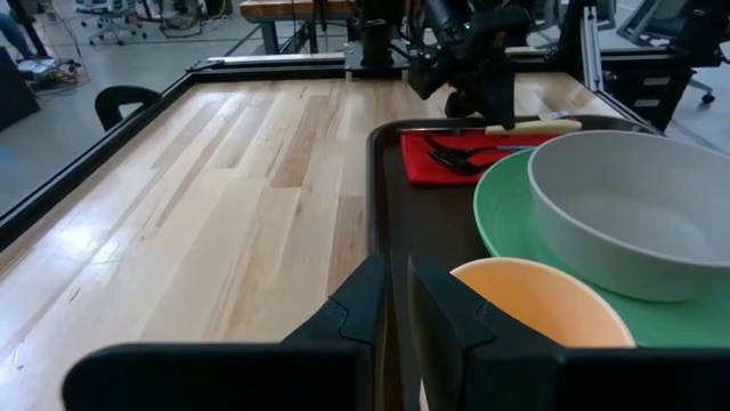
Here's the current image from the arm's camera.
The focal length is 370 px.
Query: State how much farther from the camera the point at [316, 93] is than the point at [528, 119].
Result: 0.176m
Query: Please report the distance between the lens and the white bowl near [627, 206].
Result: 0.337m
Query: Estimate the camera's range to the point at [157, 129].
Result: 0.576m
Query: What is the distance between the point at [386, 377] and the white bowl near [627, 206], measured point to point?
Result: 0.273m
